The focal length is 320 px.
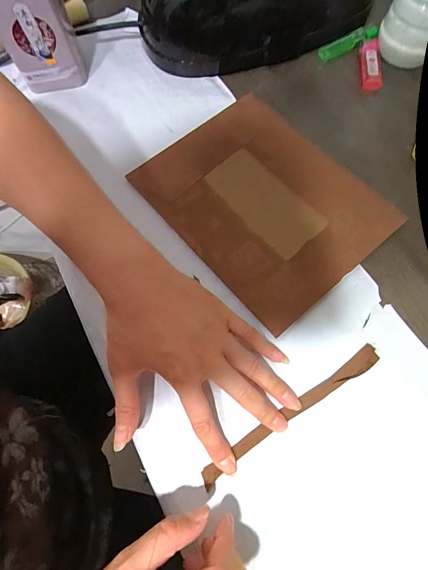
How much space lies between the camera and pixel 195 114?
0.38 m

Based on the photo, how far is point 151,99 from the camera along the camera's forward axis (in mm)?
383

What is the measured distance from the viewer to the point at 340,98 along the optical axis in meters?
0.39

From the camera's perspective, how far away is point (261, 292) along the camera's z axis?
308 mm

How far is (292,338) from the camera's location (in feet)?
0.96

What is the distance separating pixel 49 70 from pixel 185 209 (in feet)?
0.79

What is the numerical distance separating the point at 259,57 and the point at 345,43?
0.12 m

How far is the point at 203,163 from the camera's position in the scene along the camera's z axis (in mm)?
350

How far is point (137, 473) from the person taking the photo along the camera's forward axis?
18.77 inches

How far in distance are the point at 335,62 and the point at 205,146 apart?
8.25 inches

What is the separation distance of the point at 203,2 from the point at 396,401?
442mm

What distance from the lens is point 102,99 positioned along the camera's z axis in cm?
39.0

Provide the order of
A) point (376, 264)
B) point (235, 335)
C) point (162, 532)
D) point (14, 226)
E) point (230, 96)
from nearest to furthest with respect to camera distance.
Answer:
point (162, 532) → point (235, 335) → point (376, 264) → point (230, 96) → point (14, 226)

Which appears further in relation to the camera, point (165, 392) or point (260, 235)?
point (260, 235)

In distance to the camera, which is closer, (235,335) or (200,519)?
(200,519)

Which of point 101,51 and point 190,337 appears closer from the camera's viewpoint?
point 190,337

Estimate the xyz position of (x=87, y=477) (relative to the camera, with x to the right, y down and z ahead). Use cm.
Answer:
(-13.9, 21.2, 35.5)

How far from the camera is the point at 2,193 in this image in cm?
24.6

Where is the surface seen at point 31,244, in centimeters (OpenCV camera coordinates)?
(-50.5, -11.2, 89.7)

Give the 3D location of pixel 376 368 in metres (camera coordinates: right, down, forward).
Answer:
(0.141, 0.072, 0.279)

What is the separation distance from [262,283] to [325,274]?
0.201 ft

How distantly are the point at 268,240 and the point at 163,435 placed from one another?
207 mm

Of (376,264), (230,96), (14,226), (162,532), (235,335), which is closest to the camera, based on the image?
(162,532)
